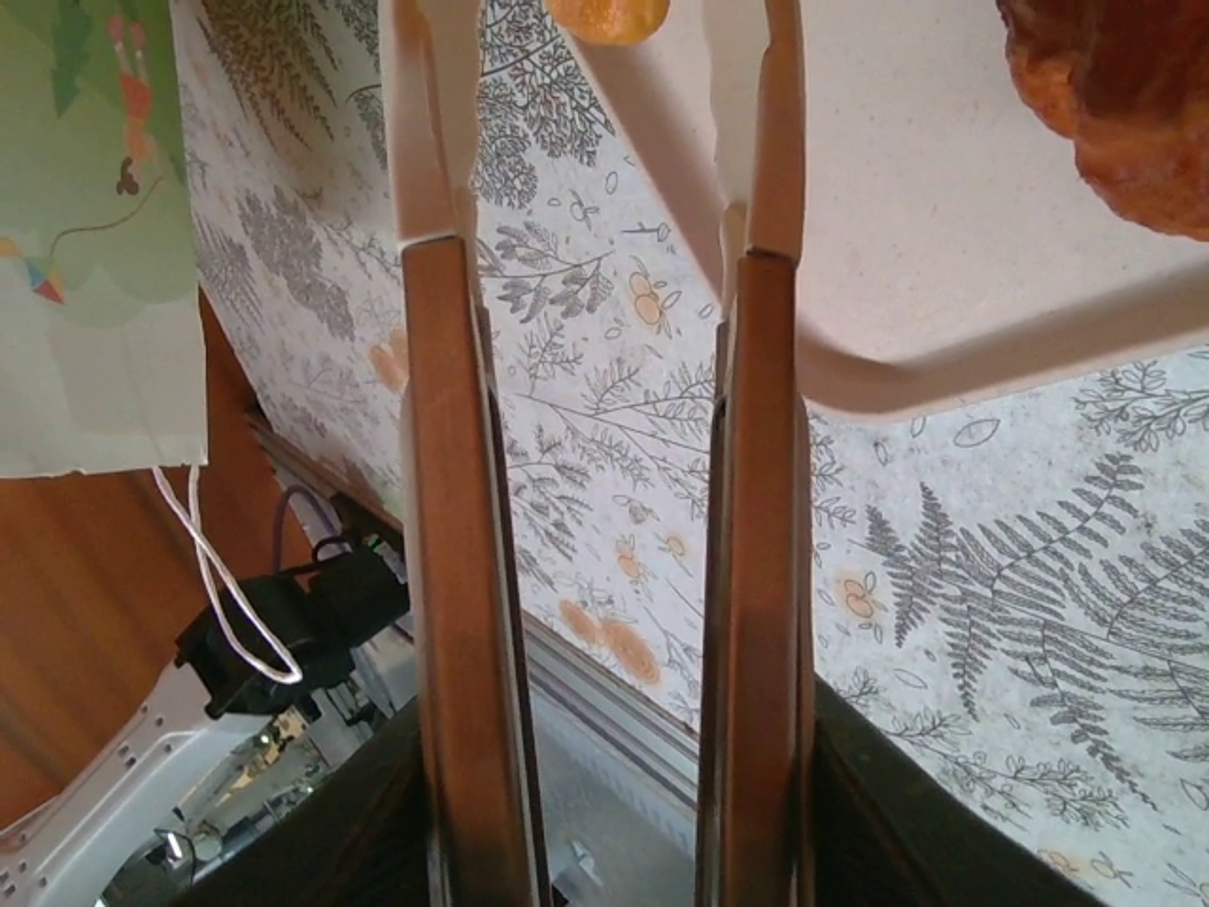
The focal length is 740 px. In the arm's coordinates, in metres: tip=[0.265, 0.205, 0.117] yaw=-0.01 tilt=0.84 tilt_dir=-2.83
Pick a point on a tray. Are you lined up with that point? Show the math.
Tray: pixel (968, 274)
Where the gripper would land if it went straight down: (962, 408)
Gap right in the picture ≈ -0.011 m
Gap up in the picture ≈ 0.021 m
Picture right, in the arm's axes = (cos(yaw), sin(yaw)) = (cos(-0.01), sin(-0.01)) = (1.000, -0.010)
Picture up, in the arm's axes = (-sin(yaw), cos(yaw)) = (0.010, 1.000)
Move = gap right × picture right + gap up × picture up = -0.011 × (1.000, -0.010) + 0.021 × (0.010, 1.000) = (-0.011, 0.021) m
Goal = tip + move = (0.265, 0.205) + (-0.011, 0.021) = (0.254, 0.226) m
Length of the move = √((-0.011)² + 0.021²) = 0.024 m
Lined up (within 0.02 m)? 0.024 ≥ 0.02, so no
